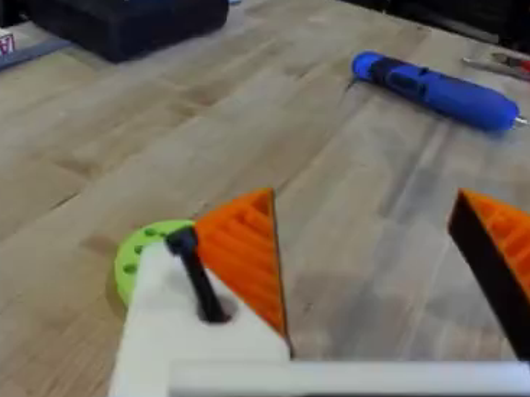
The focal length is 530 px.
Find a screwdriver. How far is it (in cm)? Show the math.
Pixel: (432, 90)
Endpoints: (353, 59), (527, 125)
Span in pixels = sqrt((527 - 353)**2 + (125 - 59)**2) = 186 px
Actual span ~ 23.1 cm
Distance = focal length * actual span / span in pixels = 530 * 23.1 / 186 = 65.8 cm
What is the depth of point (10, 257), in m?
0.373
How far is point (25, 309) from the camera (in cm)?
33.8
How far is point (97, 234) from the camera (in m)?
0.403
